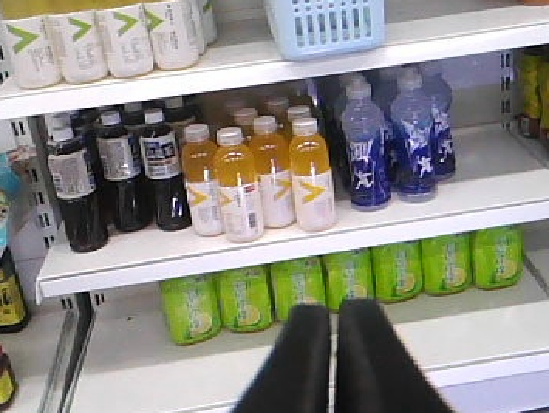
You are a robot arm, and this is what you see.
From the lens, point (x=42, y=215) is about 1380 millimetres away.
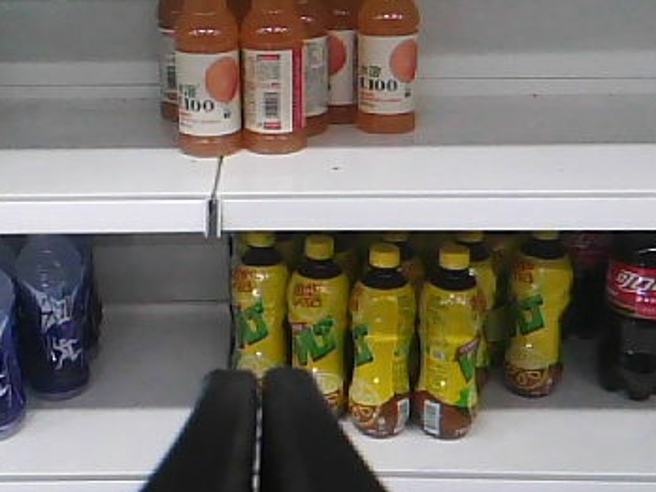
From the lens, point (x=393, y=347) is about 962 millimetres away.
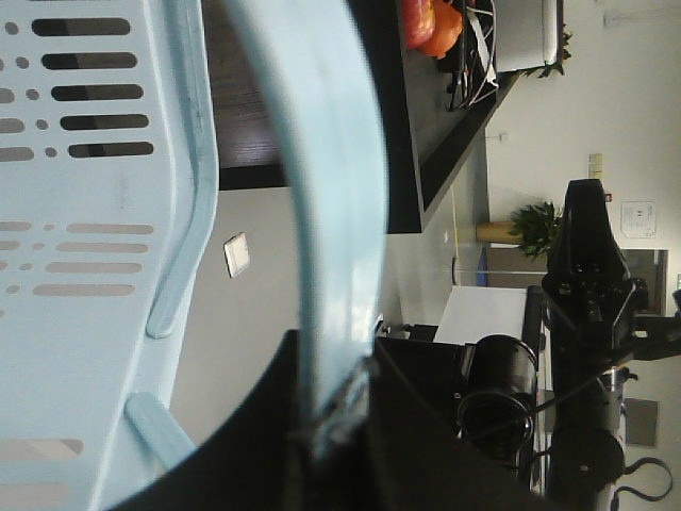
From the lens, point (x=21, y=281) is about 246 millimetres away.
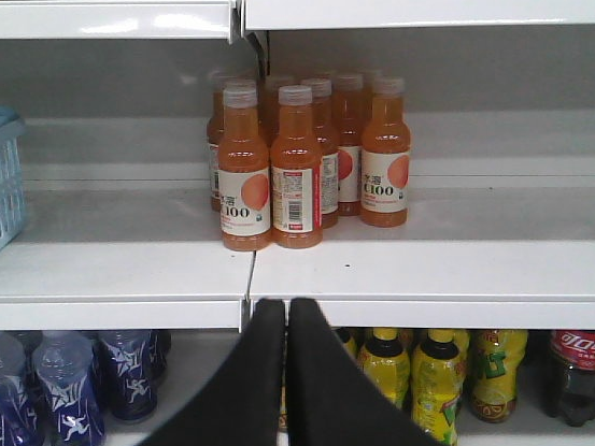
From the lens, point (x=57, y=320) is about 566 millimetres away.
